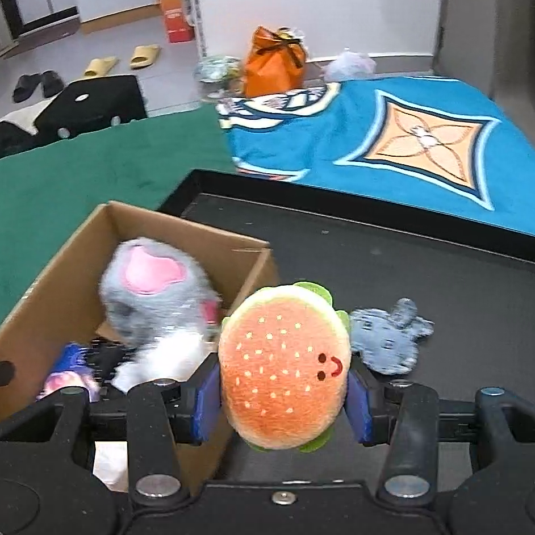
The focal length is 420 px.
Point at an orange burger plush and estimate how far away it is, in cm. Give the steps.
Position in the image: (286, 344)
Opposite edges: (221, 366), (348, 366)
Apparent span = 348 - 221 = 127 px
Physical span ~ 3.6 cm
Distance from the camera = focal length * physical span / apparent span = 420 * 3.6 / 127 = 11.9 cm
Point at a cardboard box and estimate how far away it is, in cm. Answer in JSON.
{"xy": [172, 0], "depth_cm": 170.1}
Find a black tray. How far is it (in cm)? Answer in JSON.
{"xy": [494, 290], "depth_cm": 35.4}
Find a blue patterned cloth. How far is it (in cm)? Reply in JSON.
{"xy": [431, 144], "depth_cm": 49.8}
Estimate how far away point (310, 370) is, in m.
0.115
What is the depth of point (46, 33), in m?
2.330
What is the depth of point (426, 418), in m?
0.077
